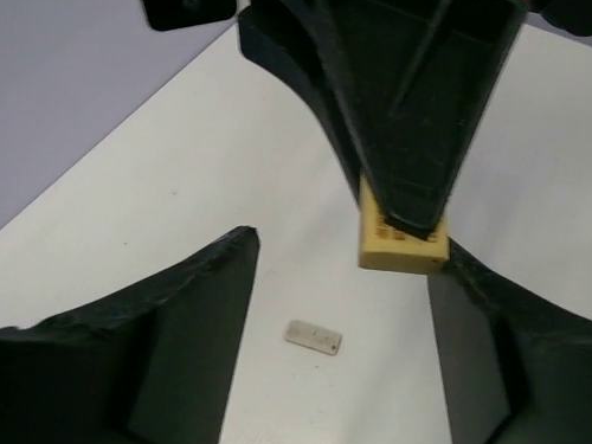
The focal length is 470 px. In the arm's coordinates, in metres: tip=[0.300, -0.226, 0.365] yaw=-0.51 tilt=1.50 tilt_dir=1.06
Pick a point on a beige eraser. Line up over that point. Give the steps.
Beige eraser: at (387, 248)
Spot straight below the gripper: (365, 423)
Gap right in the image: about 0.015 m
Gap up in the image: about -0.016 m (measured parallel to the ground, though from here the point appears above the landing spot)
Image right, in the arm's axes = (cos(yaw), sin(yaw)) = (cos(-0.51), sin(-0.51)) = (0.873, -0.488)
Image up, in the arm's axes = (-sin(yaw), cos(yaw)) = (0.488, 0.873)
Move = gap right * image right + gap up * image up = 0.015 * (0.873, -0.488) + (-0.016) * (0.488, 0.873) = (0.005, -0.021) m
New position = tip + move = (0.300, -0.226) + (0.005, -0.021) = (0.305, -0.247) m
Distance to move = sqrt(0.005^2 + (-0.021)^2) = 0.022 m
Lined up before the move (within 0.02 m)? 0.022 >= 0.02, so no
